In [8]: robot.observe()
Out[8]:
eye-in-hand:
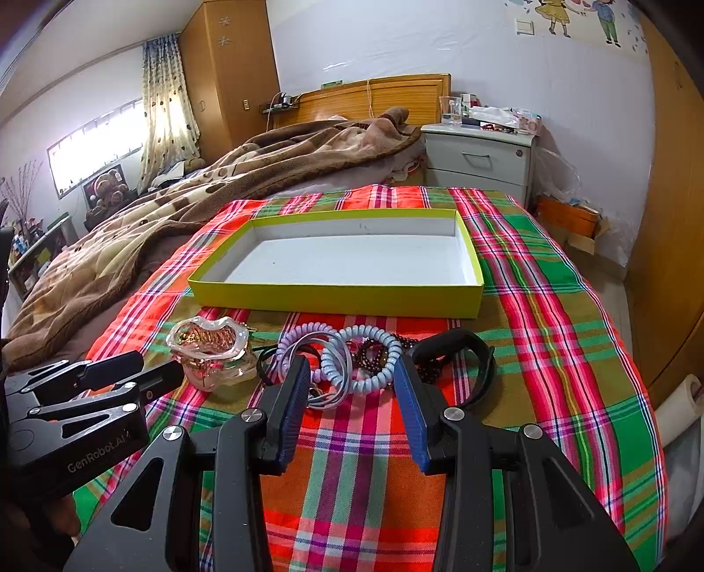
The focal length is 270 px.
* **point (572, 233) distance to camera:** 81 cm
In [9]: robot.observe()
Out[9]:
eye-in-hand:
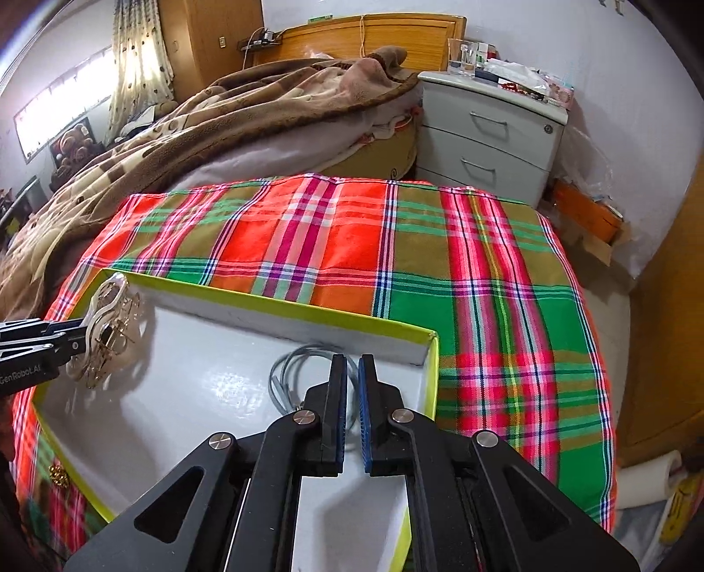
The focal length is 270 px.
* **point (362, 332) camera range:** 13 cm
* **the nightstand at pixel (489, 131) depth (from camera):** 53 cm
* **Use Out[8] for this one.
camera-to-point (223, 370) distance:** 17 cm
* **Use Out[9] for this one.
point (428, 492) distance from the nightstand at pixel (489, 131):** 75 cm
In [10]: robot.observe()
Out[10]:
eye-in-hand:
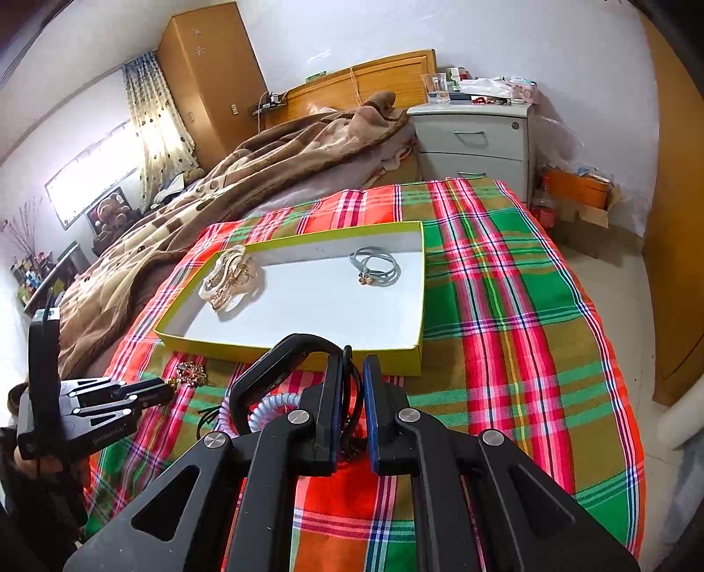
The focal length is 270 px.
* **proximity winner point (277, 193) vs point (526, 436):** Point (526, 436)
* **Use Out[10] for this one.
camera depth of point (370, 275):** 25 cm
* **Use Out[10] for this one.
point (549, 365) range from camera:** 14 cm
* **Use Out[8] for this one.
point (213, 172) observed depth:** 102 cm
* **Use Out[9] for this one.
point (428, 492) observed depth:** 5 cm
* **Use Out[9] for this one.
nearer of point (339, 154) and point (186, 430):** Point (186, 430)
